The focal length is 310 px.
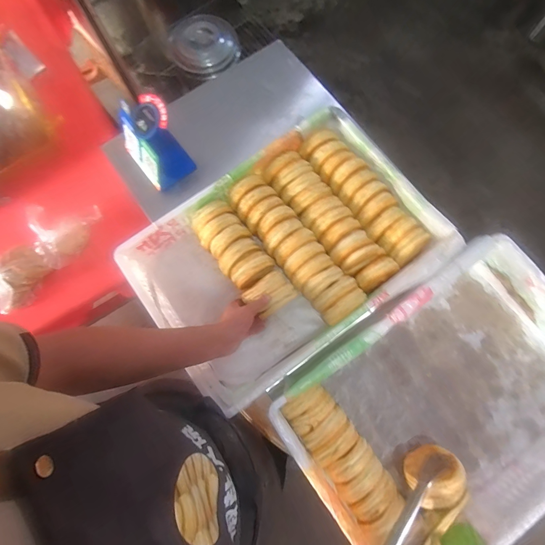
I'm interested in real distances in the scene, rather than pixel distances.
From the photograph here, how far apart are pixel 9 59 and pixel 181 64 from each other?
77.6 cm

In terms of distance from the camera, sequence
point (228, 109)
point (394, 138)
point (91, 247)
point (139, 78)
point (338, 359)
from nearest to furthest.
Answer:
point (338, 359)
point (91, 247)
point (228, 109)
point (394, 138)
point (139, 78)

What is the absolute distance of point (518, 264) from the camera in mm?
636

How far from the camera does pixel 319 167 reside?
73.1cm

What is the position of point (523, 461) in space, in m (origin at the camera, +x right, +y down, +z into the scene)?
(0.502, 0.377, 0.626)

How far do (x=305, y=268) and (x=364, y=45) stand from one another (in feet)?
5.58

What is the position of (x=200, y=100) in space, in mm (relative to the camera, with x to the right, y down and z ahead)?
(-214, -514, 937)

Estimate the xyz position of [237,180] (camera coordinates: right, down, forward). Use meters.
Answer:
(-0.078, -0.207, 0.706)

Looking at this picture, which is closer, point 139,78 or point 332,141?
point 332,141

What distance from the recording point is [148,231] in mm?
664

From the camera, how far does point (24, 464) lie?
0.688 feet

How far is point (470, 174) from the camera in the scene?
1.70m

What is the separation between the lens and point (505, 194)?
1.65 metres

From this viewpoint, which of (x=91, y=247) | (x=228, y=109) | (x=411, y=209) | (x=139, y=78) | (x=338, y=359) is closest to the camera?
(x=338, y=359)

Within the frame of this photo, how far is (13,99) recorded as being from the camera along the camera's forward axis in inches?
33.06

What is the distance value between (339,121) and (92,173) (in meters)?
0.78

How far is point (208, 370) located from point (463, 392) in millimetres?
556

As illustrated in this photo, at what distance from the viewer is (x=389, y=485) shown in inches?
22.89

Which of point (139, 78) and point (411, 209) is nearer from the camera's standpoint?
point (411, 209)

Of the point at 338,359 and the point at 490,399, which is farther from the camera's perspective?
the point at 490,399

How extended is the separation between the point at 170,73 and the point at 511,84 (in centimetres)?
184.3

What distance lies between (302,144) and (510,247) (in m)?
0.49

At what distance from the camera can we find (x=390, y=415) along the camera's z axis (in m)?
0.68
